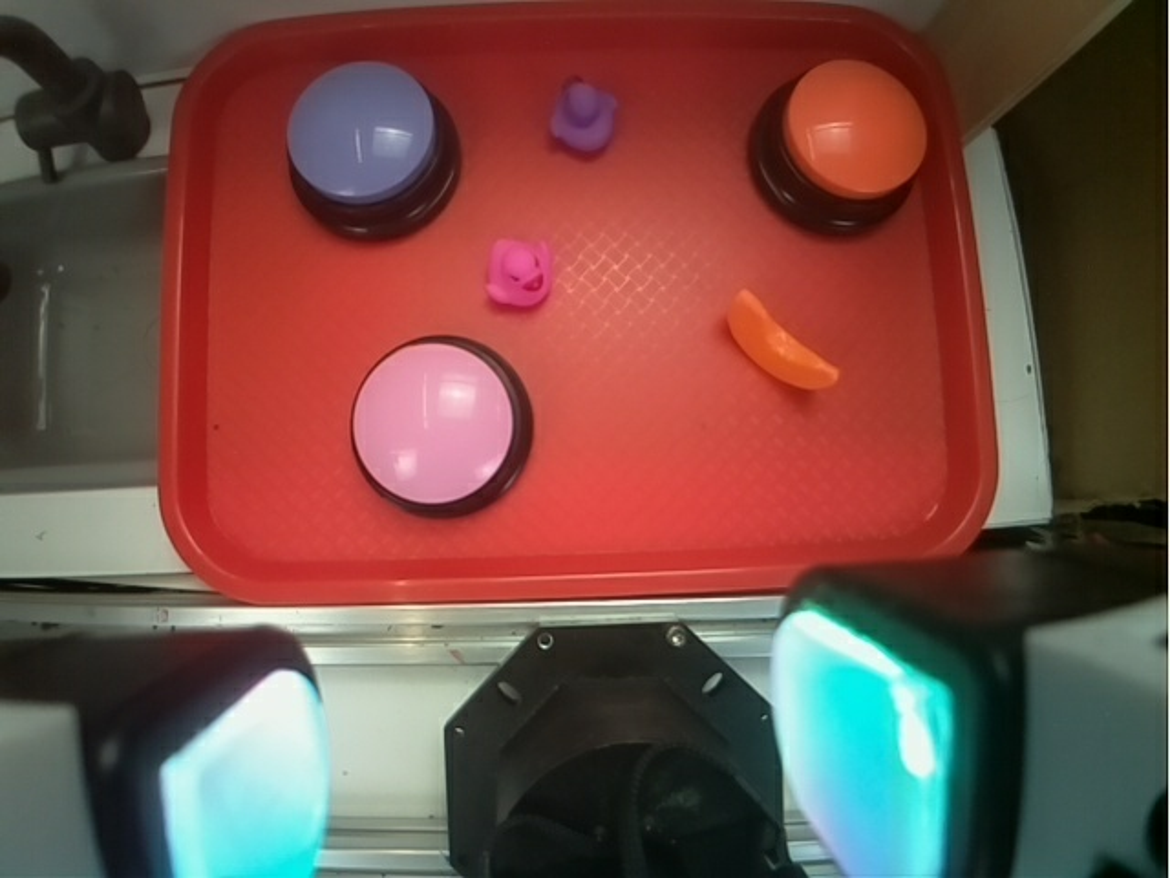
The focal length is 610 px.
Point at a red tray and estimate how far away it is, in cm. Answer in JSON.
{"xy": [585, 549], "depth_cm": 30.1}
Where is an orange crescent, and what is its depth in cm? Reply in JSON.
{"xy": [783, 344], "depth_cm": 28.8}
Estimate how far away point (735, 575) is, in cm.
29.4
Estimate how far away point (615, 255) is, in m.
0.31
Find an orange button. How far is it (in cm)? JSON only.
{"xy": [852, 132], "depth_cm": 28.1}
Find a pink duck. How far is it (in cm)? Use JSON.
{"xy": [520, 273], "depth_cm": 28.6}
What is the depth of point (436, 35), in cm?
31.0
